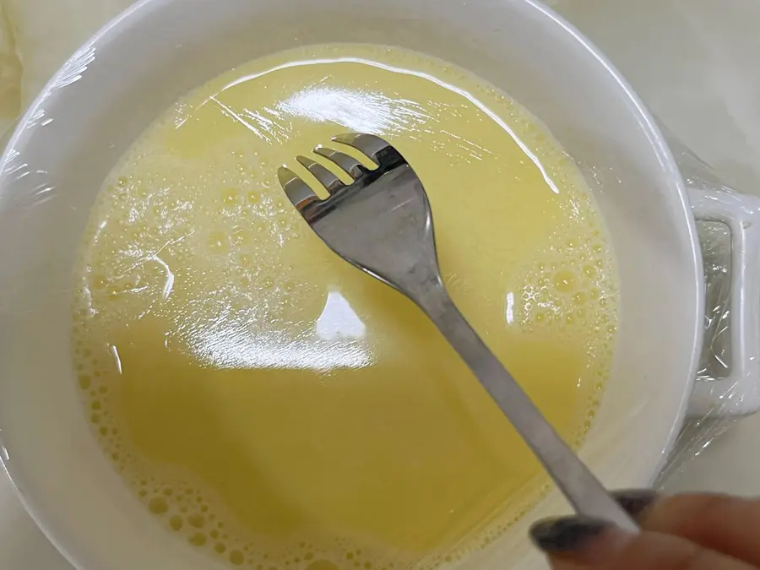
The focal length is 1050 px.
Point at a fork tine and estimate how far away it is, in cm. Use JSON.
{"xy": [364, 143], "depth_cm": 24.1}
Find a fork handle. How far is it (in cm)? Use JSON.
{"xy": [523, 413], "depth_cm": 20.6}
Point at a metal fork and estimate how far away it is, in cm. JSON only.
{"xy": [413, 268], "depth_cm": 23.1}
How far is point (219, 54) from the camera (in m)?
0.262
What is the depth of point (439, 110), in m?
0.274
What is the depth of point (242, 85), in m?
0.273
